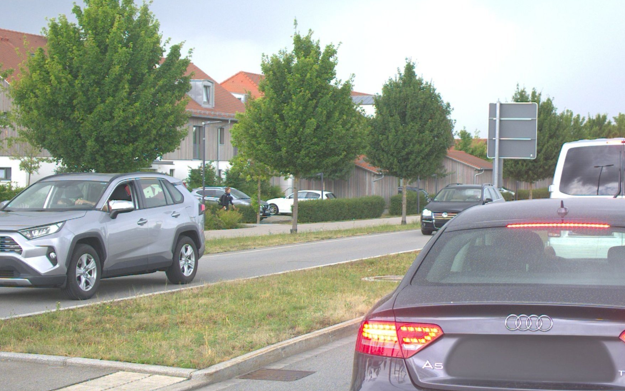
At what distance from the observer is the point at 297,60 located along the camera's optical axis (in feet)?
136

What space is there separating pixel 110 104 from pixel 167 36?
2.18 metres

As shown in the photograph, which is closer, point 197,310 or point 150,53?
point 197,310

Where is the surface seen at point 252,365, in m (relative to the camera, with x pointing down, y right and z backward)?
(1.35, -0.48, -9.74)

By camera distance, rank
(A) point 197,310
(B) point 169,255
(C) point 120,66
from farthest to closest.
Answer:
(C) point 120,66 > (B) point 169,255 > (A) point 197,310

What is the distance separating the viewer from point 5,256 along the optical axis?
1507cm

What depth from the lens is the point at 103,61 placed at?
29.3m

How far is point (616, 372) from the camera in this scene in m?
4.69

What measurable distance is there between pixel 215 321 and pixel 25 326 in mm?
1885

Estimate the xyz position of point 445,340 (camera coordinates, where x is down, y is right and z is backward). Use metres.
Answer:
(0.59, 0.54, -4.97)

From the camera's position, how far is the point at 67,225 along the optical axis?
1524 cm

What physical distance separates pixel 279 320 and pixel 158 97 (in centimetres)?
1733

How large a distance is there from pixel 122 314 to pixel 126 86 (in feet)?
56.1

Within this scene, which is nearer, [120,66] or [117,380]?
[117,380]

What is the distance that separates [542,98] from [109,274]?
6088cm

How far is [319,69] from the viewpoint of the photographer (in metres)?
40.6

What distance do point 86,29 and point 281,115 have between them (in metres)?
11.5

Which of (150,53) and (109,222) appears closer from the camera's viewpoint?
(109,222)

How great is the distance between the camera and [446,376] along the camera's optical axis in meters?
4.89

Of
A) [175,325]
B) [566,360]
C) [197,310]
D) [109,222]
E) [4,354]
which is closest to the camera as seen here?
[566,360]

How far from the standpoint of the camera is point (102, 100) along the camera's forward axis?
29.3 meters

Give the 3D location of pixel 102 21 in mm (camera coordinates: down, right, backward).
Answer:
(-4196, -5102, -29590)

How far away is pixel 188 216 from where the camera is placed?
1774cm
